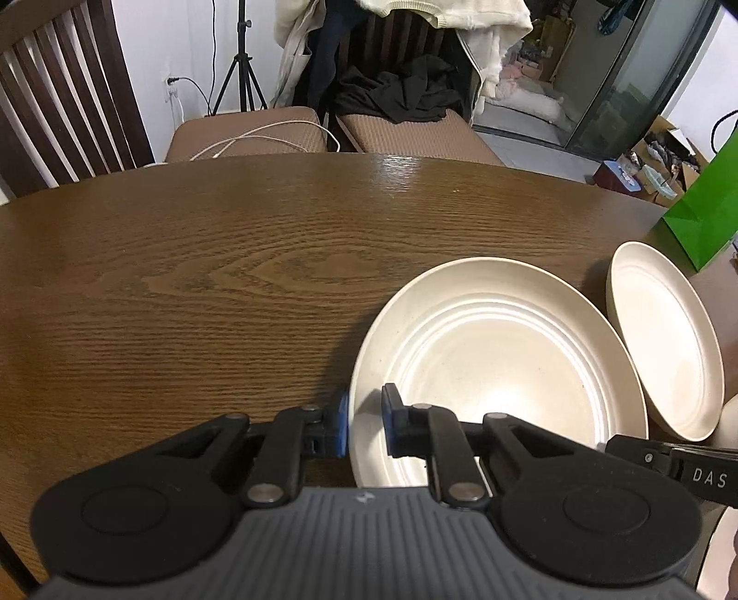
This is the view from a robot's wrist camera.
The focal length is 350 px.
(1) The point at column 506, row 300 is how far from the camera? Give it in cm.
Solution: 21.1
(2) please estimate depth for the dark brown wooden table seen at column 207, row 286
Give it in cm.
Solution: 19.9
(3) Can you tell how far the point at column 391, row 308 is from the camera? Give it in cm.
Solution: 17.1
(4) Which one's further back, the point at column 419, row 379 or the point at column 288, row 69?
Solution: point at column 288, row 69
